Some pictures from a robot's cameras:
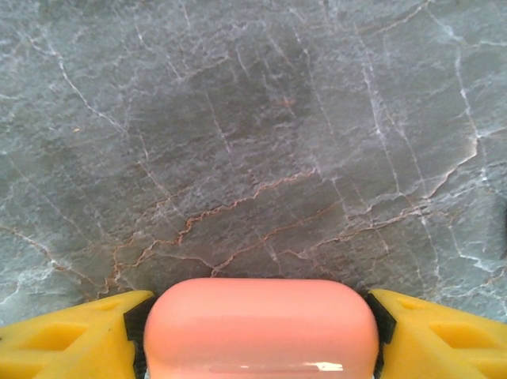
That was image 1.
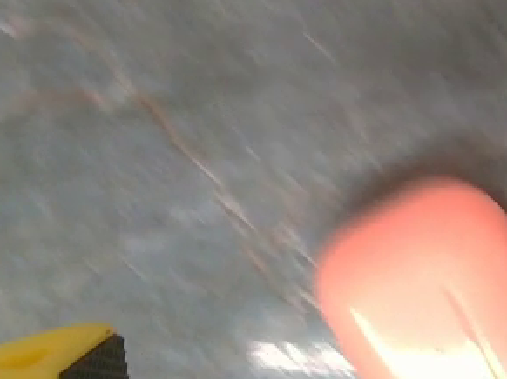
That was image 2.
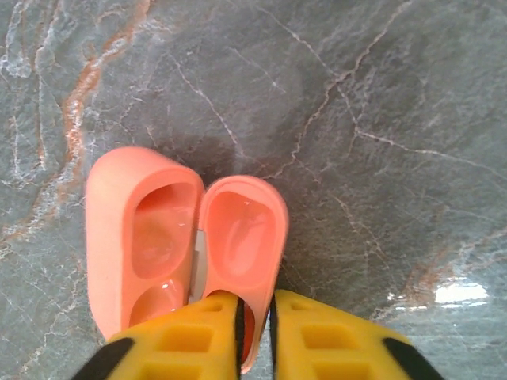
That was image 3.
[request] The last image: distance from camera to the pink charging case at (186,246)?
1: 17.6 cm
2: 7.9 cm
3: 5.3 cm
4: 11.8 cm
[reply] 2: 7.9 cm
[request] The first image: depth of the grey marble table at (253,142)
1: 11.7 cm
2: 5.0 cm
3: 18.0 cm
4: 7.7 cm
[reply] 4: 7.7 cm
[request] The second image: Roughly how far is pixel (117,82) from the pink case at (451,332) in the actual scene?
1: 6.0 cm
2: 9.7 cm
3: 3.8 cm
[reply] 2: 9.7 cm
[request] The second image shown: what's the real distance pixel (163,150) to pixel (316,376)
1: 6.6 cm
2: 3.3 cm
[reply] 1: 6.6 cm
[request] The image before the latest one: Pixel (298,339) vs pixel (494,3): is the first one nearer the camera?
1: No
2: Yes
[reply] 1: No
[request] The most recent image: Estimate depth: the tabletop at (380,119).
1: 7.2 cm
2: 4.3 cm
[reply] 1: 7.2 cm
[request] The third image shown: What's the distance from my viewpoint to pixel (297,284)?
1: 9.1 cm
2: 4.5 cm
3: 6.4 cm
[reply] 1: 9.1 cm
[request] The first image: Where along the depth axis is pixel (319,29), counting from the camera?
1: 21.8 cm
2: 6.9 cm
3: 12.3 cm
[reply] 2: 6.9 cm
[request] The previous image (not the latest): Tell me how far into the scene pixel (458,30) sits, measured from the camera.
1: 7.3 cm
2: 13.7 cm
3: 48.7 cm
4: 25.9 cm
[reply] 2: 13.7 cm
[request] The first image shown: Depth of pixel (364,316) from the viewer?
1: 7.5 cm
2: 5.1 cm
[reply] 1: 7.5 cm
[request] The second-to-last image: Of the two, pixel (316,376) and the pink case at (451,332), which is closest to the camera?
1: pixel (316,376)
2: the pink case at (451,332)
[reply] 2: the pink case at (451,332)
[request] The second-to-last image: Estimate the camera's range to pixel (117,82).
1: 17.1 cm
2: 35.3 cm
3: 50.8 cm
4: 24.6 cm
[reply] 1: 17.1 cm
